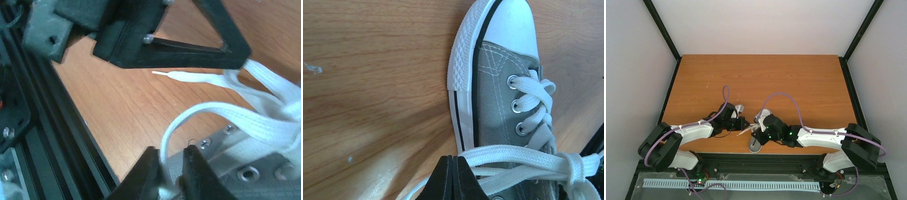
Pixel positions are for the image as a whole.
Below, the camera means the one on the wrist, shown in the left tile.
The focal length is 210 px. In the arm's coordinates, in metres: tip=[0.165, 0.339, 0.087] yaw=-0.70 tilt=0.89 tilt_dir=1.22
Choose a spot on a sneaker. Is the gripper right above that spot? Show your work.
Sneaker: pixel (295, 183)
Where the gripper would land: (209, 159)
Error right in the image ≈ 0.051 m
Error up in the image ≈ -0.011 m
Image right, in the arm's axes = (cos(yaw), sin(yaw)) = (cos(-0.70), sin(-0.70)) = (0.765, -0.644)
Image up, in the arm's axes = (-sin(yaw), cos(yaw)) = (0.644, 0.765)
Move = error right × image right + error up × image up = 0.051 × (0.765, -0.644) + (-0.011) × (0.644, 0.765) = (0.032, -0.041) m
Target = tip + move = (0.165, 0.339) + (0.032, -0.041) = (0.197, 0.298) m
Length of the move = √(0.032² + (-0.041)²) = 0.052 m
Lined up (within 0.02 m)? 0.052 ≥ 0.02, so no
